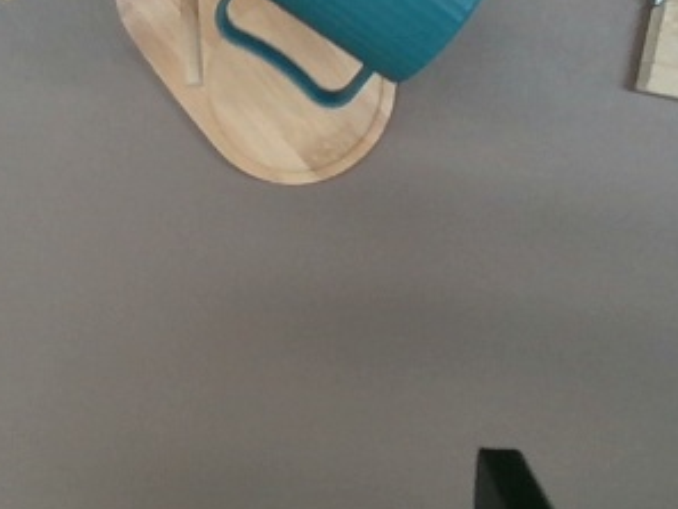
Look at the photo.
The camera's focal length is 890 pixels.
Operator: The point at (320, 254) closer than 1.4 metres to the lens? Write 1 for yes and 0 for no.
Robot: 1
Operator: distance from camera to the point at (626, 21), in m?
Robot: About 0.637 metres.
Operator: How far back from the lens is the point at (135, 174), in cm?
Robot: Roughly 59.2 centimetres.
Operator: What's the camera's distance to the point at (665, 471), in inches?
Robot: It's roughly 28.4 inches from the lens.
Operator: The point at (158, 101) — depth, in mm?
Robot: It's roughly 584 millimetres from the lens.
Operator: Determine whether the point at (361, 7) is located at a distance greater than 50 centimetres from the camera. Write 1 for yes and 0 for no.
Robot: 0
